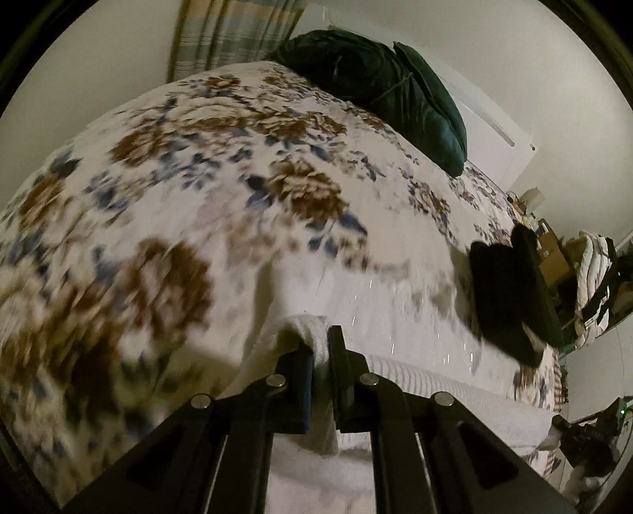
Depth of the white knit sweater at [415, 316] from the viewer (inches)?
15 in

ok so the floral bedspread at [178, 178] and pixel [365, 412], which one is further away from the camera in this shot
The floral bedspread at [178, 178]

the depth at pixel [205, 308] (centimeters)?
26 cm

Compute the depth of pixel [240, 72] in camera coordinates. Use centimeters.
63 cm

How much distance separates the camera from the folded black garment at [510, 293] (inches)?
14 in

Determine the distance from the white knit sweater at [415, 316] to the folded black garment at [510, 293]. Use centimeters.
22 cm

